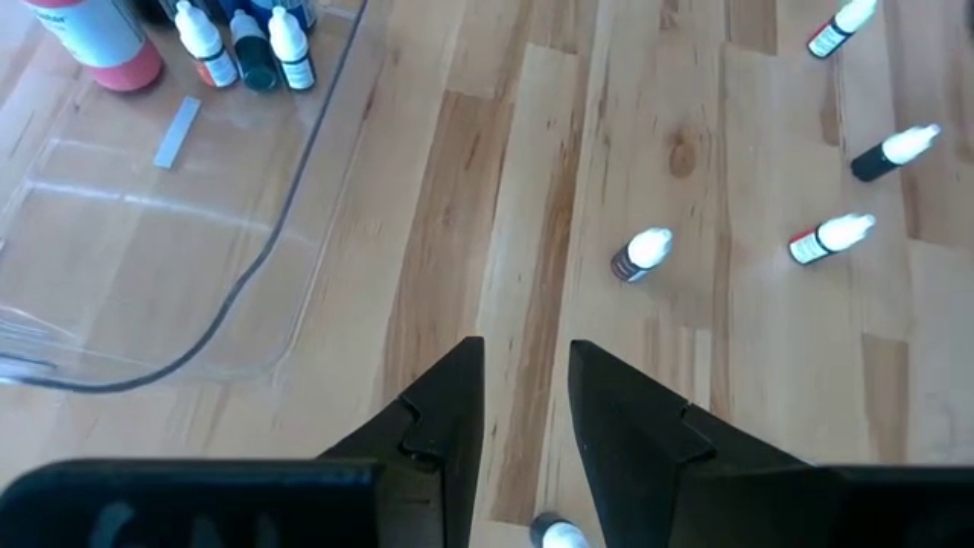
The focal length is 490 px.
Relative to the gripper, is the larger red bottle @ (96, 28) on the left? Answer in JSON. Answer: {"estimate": true}
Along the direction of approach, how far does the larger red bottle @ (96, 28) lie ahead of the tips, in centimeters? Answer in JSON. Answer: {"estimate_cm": 15.8}
